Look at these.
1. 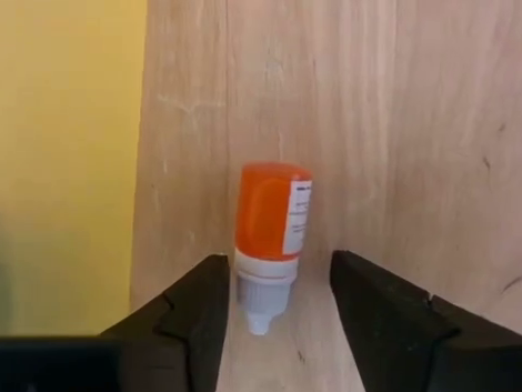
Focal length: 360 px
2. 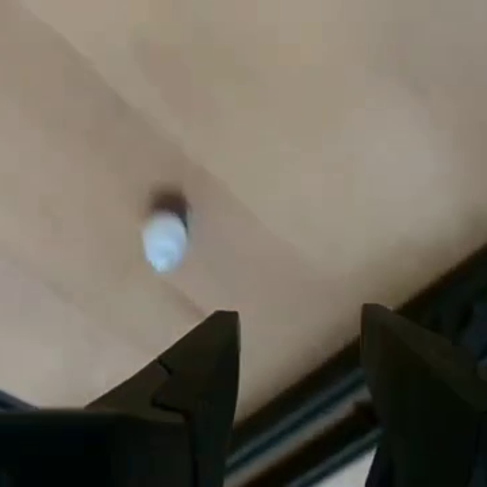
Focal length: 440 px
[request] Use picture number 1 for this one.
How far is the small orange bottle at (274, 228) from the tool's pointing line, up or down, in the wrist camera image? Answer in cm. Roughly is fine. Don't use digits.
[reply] two centimetres up
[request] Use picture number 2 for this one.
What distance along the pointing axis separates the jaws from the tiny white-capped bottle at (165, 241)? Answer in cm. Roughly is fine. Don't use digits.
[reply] seven centimetres
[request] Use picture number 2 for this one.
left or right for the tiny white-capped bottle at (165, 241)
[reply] left
